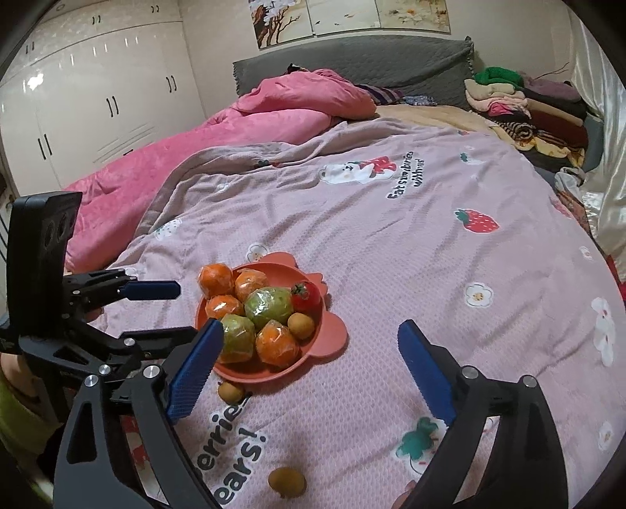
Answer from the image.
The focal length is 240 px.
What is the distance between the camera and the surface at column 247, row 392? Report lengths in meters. About 0.180 meters from the camera.
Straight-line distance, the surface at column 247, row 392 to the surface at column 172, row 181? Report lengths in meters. Straight line: 0.433 meters.
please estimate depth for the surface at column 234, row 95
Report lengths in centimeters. The camera is 201.6 centimeters from the surface at column 234, row 95.
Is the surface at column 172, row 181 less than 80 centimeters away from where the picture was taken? yes
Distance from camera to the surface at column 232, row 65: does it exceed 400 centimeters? no
